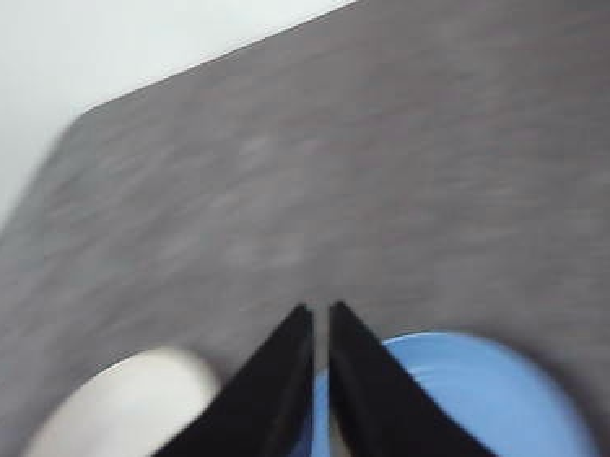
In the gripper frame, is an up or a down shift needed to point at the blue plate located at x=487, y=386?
down
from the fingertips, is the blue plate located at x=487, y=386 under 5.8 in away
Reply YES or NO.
NO
